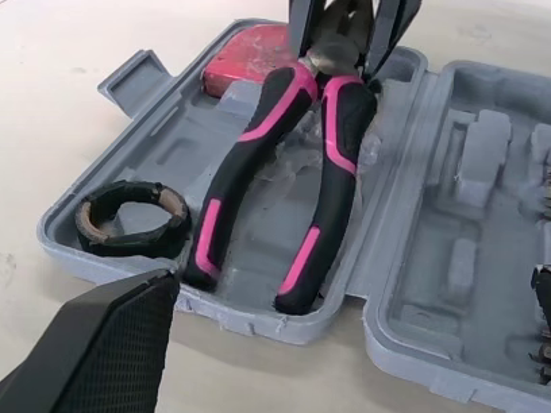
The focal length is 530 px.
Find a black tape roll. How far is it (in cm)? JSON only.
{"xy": [164, 240], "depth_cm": 20.4}
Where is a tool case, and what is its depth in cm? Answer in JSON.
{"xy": [449, 236], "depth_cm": 22.1}
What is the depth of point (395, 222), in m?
0.212
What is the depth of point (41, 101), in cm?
30.0
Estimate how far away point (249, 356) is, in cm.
18.6
